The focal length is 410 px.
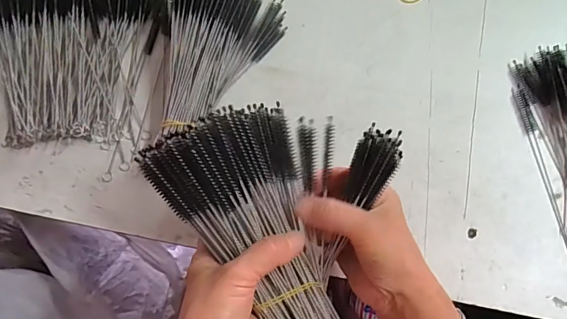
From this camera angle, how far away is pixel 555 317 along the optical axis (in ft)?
1.15

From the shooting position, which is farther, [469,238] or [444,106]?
[444,106]

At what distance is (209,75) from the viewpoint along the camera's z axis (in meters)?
0.43

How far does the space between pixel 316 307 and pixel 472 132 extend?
244 mm

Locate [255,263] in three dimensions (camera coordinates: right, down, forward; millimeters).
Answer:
(-18, 69, 277)

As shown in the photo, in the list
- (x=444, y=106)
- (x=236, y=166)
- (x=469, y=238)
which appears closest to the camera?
(x=236, y=166)

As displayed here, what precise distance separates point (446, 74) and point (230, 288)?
1.053ft

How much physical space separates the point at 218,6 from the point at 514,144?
334mm

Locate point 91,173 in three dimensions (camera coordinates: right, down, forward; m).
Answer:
(-0.191, 0.015, 0.439)

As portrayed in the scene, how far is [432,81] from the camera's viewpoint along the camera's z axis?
1.426 feet

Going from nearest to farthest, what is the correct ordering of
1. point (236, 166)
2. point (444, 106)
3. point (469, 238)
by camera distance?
point (236, 166) → point (469, 238) → point (444, 106)

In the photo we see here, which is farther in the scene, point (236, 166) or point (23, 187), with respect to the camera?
point (23, 187)

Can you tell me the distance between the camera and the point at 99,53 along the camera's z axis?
0.47m

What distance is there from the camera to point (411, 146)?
41.7cm

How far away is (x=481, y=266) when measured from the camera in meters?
0.37

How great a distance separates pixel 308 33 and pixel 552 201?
312 millimetres

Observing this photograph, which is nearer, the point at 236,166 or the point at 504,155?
the point at 236,166

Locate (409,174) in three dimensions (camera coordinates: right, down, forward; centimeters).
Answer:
(12.8, 1.5, 40.7)

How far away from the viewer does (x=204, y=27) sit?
0.42 m

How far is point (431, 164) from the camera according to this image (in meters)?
0.41

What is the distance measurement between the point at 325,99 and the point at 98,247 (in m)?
0.44

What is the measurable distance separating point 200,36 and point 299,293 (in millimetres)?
267

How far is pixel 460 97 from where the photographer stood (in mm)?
424
